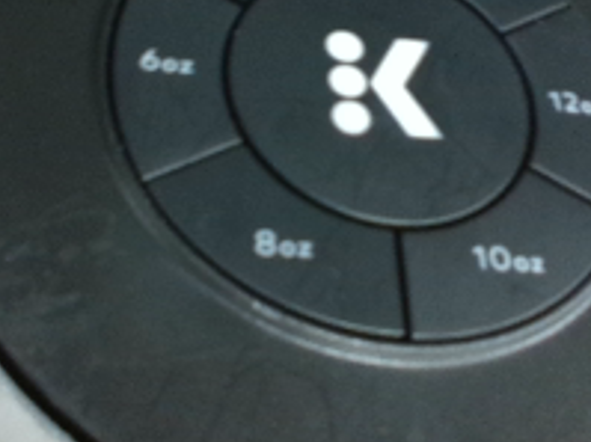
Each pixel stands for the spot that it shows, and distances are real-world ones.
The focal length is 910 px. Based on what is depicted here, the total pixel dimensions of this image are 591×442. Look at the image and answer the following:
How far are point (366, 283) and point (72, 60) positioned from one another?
42 millimetres

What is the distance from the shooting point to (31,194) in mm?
96

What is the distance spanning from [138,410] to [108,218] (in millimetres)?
21

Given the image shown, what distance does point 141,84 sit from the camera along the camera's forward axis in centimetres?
10.4

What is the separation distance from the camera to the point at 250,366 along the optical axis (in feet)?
0.30

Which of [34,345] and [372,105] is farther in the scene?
[372,105]

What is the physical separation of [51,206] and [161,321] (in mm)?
17

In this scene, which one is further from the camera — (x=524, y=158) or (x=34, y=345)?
(x=524, y=158)

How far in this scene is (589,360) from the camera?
4.03 inches

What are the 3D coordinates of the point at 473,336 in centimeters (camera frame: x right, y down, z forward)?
(1.9, 1.3, 10.0)

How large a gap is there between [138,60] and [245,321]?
34 mm

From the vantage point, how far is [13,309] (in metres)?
0.09

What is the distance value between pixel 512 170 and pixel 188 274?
1.66 inches

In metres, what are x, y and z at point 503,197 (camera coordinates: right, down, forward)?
(0.025, -0.003, 0.109)

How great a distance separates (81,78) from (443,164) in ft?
0.14

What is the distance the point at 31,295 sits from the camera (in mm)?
91

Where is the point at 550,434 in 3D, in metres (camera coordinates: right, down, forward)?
(0.027, 0.022, 0.097)

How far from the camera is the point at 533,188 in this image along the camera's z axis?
11.0 cm

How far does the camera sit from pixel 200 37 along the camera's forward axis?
0.357ft

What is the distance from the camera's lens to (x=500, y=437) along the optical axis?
96 mm
